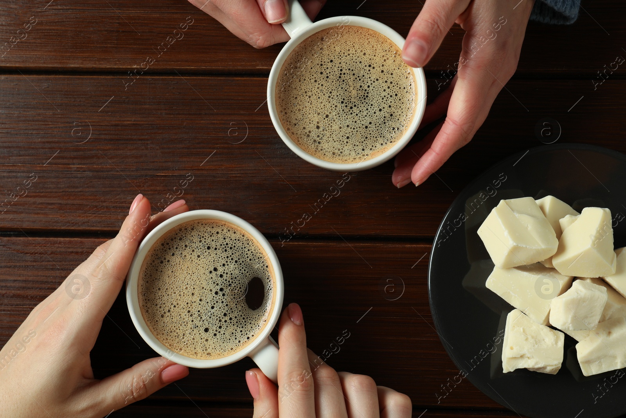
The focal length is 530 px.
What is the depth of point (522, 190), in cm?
30.6
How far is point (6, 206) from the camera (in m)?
0.331
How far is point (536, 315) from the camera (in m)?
0.296
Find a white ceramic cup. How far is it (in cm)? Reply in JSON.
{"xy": [255, 348], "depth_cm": 27.4}
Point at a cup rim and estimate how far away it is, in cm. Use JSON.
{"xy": [326, 26], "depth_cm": 28.4}
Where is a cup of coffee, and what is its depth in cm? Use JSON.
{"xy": [207, 291], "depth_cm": 28.8}
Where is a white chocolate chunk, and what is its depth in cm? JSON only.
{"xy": [518, 234], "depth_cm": 28.4}
